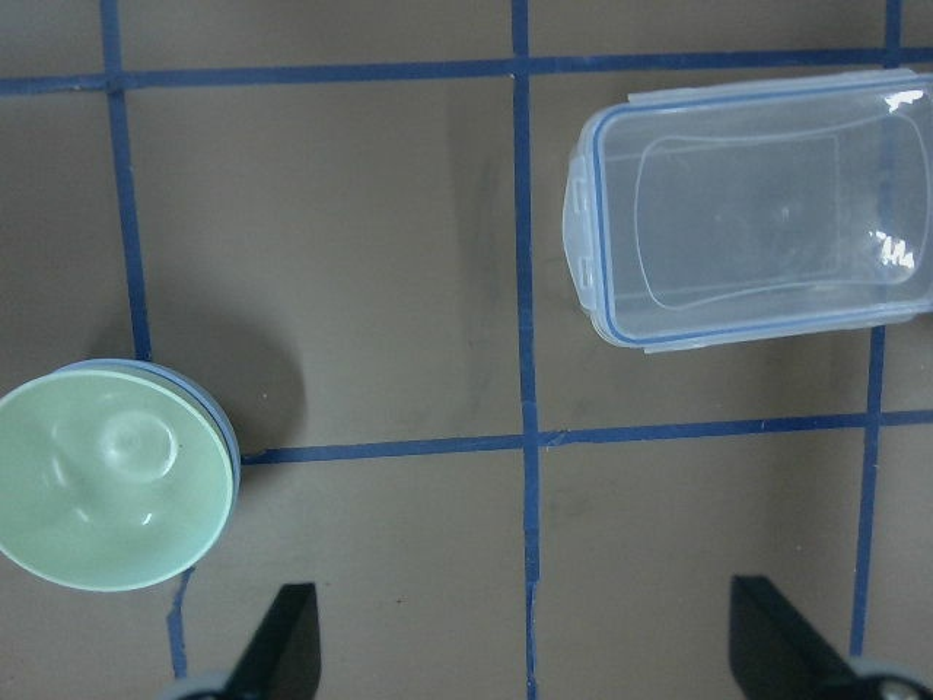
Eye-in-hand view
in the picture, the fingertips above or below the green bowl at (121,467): below
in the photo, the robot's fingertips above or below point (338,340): below
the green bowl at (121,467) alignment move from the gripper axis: 23.3 cm to the left, 4.6 cm down
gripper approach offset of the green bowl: 26.4 cm
